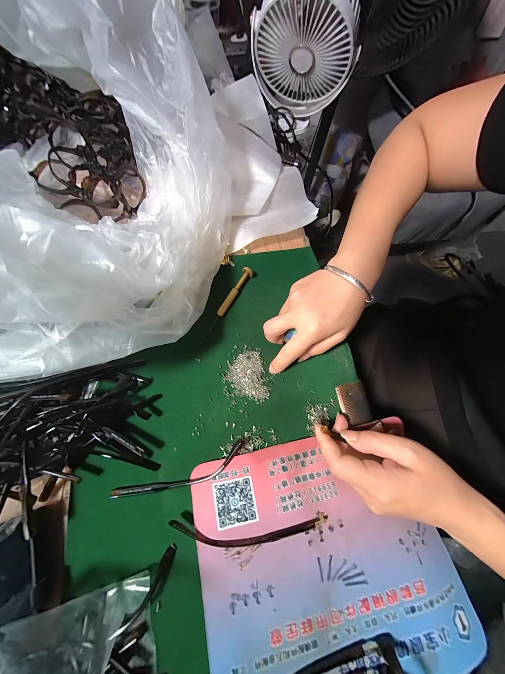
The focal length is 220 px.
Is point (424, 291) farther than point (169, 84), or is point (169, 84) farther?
point (424, 291)

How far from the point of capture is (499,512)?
0.550 ft

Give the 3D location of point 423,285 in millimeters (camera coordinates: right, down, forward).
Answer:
(1006, -303, 1310)

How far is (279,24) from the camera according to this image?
1.003 ft

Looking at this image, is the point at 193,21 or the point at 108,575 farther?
the point at 193,21

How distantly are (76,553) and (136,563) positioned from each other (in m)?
0.055

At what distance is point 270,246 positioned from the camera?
1.069 feet

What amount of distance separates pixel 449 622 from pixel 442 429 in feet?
0.579

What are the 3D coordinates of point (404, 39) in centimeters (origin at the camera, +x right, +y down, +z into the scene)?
(40.1, -78.2, 58.6)

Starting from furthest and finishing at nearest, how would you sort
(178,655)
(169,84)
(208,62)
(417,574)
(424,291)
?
(424,291) > (208,62) > (169,84) > (417,574) > (178,655)

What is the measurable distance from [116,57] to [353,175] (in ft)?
4.392

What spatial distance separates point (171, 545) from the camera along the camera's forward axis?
8.10 inches

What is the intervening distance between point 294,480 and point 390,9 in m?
1.041

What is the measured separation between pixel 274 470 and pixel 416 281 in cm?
153.1

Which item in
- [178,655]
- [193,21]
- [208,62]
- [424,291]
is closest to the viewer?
[178,655]

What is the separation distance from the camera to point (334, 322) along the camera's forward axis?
0.706 feet

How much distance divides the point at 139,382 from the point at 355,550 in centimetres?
27.1

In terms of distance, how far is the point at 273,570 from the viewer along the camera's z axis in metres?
0.202

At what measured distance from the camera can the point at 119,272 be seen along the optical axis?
0.541 ft

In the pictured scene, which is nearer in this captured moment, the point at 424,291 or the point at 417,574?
the point at 417,574

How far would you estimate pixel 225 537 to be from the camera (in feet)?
0.679

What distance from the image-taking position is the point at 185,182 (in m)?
0.258

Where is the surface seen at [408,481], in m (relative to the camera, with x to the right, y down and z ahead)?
(0.119, 0.111, 0.170)
